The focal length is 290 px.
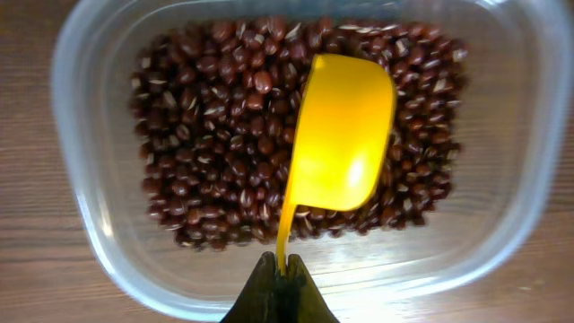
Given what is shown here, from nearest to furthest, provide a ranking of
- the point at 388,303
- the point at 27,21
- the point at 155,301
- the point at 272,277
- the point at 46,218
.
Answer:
the point at 272,277 < the point at 27,21 < the point at 46,218 < the point at 155,301 < the point at 388,303

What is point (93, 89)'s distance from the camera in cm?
14.5

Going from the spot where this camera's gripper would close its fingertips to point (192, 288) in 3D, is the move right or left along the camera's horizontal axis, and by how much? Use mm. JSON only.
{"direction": "left", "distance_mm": 59}

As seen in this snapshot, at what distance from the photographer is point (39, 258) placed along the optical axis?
0.543 feet

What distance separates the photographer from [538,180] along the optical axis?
0.197 meters

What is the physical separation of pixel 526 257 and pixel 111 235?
0.285 metres

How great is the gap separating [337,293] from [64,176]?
0.597 feet

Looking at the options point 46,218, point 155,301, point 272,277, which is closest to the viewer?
point 272,277

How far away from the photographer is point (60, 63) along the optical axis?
140mm

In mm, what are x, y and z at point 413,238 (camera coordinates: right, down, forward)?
(87, 52, 196)

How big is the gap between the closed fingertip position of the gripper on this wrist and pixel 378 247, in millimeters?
120

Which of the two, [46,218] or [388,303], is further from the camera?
[388,303]

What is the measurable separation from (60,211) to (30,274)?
4.6 centimetres

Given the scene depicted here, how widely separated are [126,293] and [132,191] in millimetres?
69

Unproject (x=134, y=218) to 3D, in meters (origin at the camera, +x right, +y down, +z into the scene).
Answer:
(-0.086, 0.033, 0.166)

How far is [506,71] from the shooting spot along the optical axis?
0.565 feet

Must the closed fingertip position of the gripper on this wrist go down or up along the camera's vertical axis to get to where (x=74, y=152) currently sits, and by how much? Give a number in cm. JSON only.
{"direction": "up", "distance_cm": 3.9}

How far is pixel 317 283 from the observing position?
0.642 feet

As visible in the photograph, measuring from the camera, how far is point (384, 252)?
196 mm

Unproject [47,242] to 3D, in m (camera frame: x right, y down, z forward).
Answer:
(-0.135, 0.046, 0.163)

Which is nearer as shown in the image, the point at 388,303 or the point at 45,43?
the point at 45,43

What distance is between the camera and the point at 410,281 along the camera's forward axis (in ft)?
0.676

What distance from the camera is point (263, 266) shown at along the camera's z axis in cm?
8.1

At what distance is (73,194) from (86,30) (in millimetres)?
86

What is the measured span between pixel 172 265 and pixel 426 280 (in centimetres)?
17.5

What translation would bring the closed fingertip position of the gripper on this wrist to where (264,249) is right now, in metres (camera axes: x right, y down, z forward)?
(-0.013, 0.021, 0.087)

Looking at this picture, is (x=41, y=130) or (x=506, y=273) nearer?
(x=41, y=130)
